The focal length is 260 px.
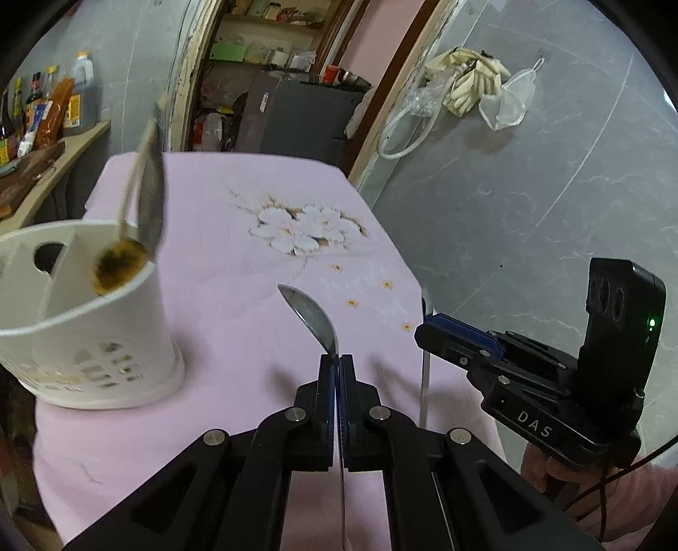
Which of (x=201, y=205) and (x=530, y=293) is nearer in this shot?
(x=201, y=205)

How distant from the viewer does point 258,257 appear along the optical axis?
0.298m

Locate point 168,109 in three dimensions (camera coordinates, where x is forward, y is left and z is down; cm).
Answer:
(49.4, 48.3, -54.0)

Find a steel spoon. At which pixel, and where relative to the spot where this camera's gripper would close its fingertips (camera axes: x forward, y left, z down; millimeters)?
[312,316], offset (-11, 10, -25)

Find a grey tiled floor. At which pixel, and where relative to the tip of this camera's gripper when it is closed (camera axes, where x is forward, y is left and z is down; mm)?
[530,191], offset (394, -536, -320)

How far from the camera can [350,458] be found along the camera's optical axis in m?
0.065

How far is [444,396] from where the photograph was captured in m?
0.266

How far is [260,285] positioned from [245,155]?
1.062 feet

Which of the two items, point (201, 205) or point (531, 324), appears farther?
point (531, 324)

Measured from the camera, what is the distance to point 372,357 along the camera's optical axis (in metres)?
0.266

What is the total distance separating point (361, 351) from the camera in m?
0.265

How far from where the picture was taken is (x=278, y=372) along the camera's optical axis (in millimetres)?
218

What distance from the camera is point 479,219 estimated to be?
688 millimetres

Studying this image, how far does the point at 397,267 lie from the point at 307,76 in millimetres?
1844

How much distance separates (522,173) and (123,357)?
85.7 centimetres

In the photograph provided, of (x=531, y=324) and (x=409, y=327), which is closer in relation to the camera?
(x=409, y=327)

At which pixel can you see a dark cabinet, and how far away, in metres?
(297,115), 0.981 metres

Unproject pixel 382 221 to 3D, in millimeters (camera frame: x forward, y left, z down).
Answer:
(1088, -206, -320)

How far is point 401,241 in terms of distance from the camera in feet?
3.277

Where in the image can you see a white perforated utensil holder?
[85,318]

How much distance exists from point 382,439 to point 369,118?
1.099m
